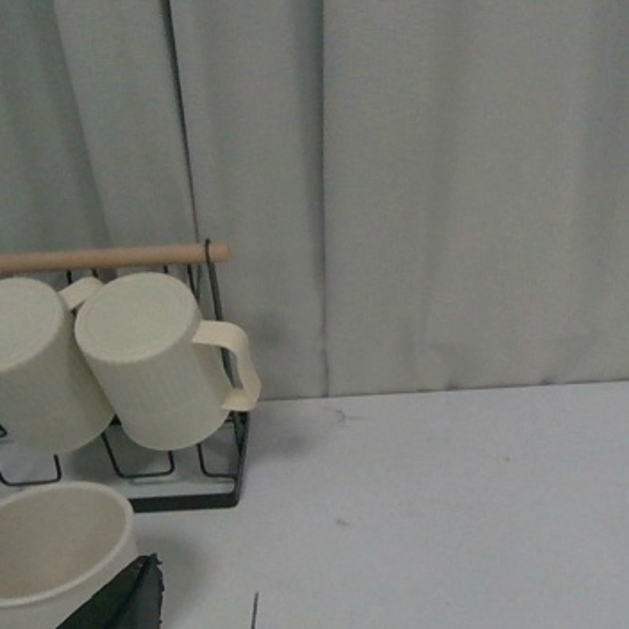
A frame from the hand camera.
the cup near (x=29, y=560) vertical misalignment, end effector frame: 21.1 cm down
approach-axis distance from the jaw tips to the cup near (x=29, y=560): 22.7 cm
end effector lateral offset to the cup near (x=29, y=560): 20.0 cm to the left
